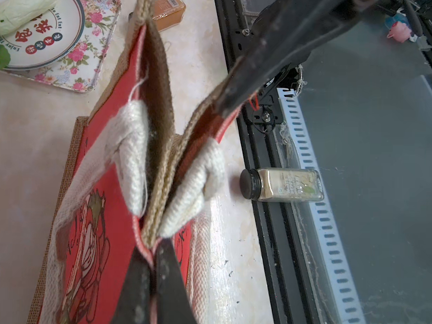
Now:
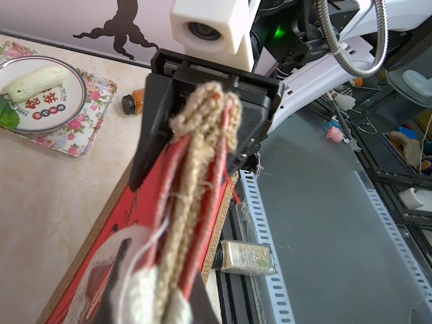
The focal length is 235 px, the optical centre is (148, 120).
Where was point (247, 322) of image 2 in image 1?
[288, 248]
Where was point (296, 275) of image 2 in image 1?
[344, 197]
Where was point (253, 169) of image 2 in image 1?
[294, 85]
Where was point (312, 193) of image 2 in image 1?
[366, 107]
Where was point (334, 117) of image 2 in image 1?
[400, 9]
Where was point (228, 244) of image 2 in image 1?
[267, 172]
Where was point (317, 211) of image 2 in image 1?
[372, 126]
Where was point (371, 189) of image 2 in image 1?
out of view
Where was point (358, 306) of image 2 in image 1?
[415, 223]
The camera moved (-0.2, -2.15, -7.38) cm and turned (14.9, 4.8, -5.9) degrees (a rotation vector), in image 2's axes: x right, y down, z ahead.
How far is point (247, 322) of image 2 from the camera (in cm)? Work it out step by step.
In image 1: (288, 248)
Lens distortion: small, but non-square pixels can throw off triangulation
Depth by eye: about 37.9 cm
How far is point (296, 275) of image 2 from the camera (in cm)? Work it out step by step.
In image 1: (344, 197)
Lens distortion: small, but non-square pixels can throw off triangulation
Depth by eye: about 44.4 cm
